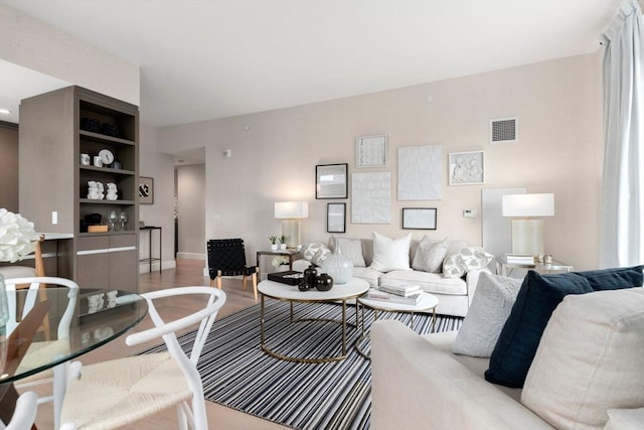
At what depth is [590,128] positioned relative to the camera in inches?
137

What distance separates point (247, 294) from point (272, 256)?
0.90 m

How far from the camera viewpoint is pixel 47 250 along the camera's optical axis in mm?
3121

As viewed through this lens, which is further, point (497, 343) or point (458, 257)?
point (458, 257)

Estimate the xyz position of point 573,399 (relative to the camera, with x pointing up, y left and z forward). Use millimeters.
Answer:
(-405, -552, 692)

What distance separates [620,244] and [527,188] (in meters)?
1.22

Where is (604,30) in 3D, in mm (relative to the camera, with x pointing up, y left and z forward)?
(1749, -2681, 2988)

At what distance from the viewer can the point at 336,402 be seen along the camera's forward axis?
1.92 m

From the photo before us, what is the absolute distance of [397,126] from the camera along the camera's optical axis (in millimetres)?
4441

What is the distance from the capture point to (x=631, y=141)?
2605 millimetres

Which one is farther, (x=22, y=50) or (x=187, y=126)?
(x=187, y=126)

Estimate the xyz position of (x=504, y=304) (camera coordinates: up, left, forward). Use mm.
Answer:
(-342, -697, 1200)

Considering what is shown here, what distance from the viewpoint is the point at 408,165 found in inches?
171

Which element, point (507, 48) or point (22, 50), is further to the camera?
point (507, 48)

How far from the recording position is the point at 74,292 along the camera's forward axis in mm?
1664

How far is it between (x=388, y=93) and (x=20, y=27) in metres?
3.98

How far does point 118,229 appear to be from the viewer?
388cm

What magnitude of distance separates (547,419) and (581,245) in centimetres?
369

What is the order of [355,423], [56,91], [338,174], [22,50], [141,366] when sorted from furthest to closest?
[338,174] > [56,91] > [22,50] > [355,423] > [141,366]

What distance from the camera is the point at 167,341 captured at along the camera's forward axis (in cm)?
112

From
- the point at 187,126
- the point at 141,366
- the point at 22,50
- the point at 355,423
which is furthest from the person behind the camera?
the point at 187,126

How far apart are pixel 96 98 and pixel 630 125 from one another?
5002mm

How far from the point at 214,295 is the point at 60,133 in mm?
3046
